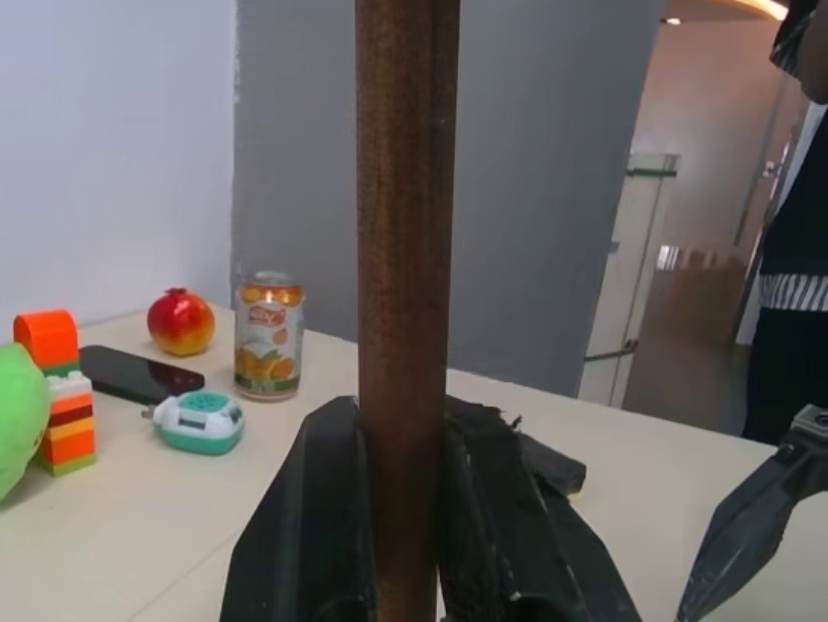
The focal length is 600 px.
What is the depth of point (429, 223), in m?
0.076
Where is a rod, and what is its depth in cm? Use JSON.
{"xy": [408, 32], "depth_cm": 6.9}
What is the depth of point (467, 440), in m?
0.080
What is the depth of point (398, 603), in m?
0.089
